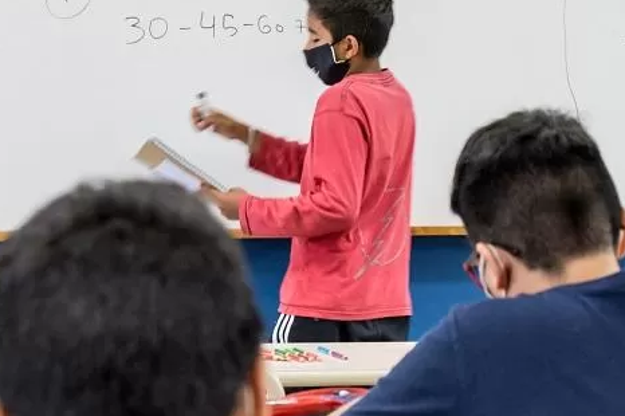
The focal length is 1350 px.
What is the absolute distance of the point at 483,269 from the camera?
66.5 inches

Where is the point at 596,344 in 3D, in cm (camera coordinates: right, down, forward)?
(31, 15, 147)

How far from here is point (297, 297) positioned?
10.2 feet

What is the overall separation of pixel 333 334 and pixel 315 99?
0.74 meters

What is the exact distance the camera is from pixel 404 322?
3189 millimetres

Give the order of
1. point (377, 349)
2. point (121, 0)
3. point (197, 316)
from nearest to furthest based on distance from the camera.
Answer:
point (197, 316) → point (377, 349) → point (121, 0)

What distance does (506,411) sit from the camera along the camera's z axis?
1479 mm

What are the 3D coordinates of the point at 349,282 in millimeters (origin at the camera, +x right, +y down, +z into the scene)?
(84, 168, 3070)

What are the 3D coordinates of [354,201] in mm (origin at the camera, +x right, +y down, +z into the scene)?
(92, -13, 2917)

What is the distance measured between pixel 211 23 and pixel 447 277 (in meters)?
0.92

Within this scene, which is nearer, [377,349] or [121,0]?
[377,349]

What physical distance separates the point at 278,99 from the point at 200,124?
0.26 meters

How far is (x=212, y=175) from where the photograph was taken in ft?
11.7

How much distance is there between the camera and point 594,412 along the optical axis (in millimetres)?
1462

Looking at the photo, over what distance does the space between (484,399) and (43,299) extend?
0.72 meters

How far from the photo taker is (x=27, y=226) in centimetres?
93

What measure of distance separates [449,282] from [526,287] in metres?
1.97

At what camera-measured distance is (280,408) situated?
1964 mm

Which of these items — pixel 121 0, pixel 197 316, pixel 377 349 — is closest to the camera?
pixel 197 316

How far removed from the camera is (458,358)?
1.48 meters

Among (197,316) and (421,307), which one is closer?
(197,316)

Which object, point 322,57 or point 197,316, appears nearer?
point 197,316

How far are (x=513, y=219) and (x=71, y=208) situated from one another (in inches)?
33.3
